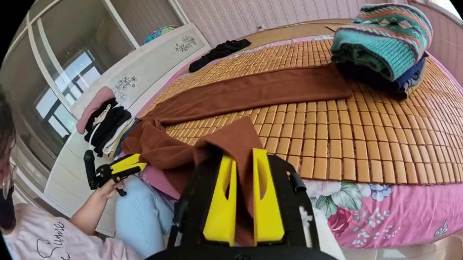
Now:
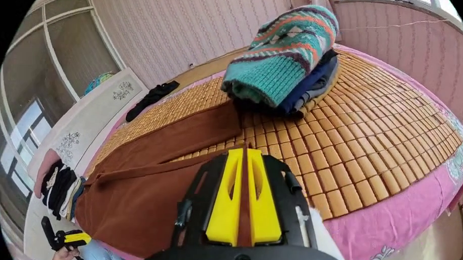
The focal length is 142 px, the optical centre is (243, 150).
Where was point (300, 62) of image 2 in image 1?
[413, 52]
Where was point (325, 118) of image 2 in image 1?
[420, 106]
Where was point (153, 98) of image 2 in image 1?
[223, 52]
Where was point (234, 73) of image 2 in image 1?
[353, 39]
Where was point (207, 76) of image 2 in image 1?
[285, 39]
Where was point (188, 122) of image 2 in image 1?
[281, 74]
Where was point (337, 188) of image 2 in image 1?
[431, 163]
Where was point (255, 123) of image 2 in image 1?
[362, 90]
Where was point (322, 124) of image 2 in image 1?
[419, 110]
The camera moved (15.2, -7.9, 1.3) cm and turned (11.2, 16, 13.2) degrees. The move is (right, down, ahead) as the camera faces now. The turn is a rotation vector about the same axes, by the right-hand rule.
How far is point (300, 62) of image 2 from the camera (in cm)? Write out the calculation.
Same point in image 1: (413, 52)
Lens distortion: too large to triangulate
Depth ≈ 23.4 cm
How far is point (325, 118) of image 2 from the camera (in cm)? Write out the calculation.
Same point in image 1: (420, 106)
Lens distortion: too large to triangulate
Depth ≈ 28.5 cm
